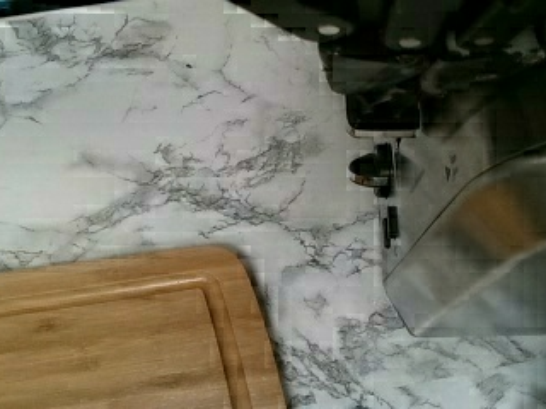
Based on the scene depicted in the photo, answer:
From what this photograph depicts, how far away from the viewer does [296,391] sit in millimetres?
278

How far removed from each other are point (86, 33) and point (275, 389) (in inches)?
10.60

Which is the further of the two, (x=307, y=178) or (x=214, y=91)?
(x=214, y=91)

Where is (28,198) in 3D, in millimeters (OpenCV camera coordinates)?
(-147, -4, 324)

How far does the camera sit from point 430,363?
0.918ft

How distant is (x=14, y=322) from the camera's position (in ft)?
0.91

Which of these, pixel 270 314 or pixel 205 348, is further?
pixel 270 314

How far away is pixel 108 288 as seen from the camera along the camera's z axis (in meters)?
0.28

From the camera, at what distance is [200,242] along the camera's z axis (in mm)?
310

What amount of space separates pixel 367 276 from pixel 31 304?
0.593 feet

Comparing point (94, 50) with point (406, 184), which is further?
point (94, 50)

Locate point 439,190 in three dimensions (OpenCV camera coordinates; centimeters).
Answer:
(5.6, -0.5, 17.6)

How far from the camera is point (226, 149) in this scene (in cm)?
33.3

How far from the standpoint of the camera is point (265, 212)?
31.6cm

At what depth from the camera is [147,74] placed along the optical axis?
355 mm

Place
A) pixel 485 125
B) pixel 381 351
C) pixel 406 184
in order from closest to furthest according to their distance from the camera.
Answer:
1. pixel 485 125
2. pixel 406 184
3. pixel 381 351

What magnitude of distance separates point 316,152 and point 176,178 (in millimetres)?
88

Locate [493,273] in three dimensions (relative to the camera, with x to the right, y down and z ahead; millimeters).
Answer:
(70, 22, 165)

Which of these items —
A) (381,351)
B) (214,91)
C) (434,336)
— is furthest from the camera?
(214,91)

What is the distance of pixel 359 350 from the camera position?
284 millimetres

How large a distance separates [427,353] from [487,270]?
0.13 m

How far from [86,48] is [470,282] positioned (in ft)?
0.98

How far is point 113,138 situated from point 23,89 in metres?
0.07
